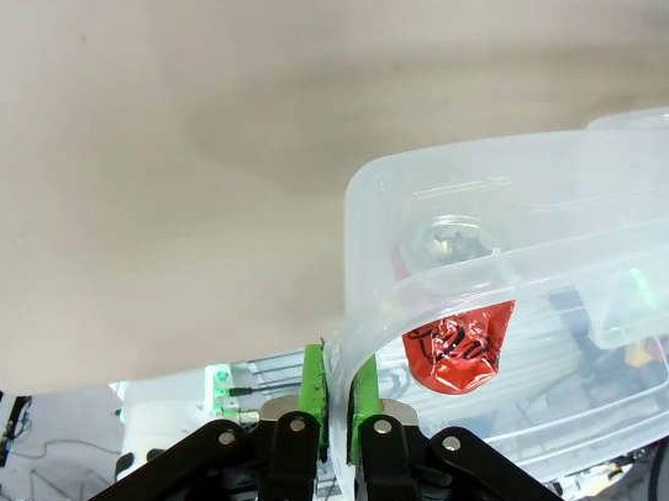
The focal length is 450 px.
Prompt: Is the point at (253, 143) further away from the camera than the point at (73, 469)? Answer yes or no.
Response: no

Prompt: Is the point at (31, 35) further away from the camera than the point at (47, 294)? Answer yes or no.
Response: no

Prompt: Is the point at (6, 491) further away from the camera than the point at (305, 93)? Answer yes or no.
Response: yes

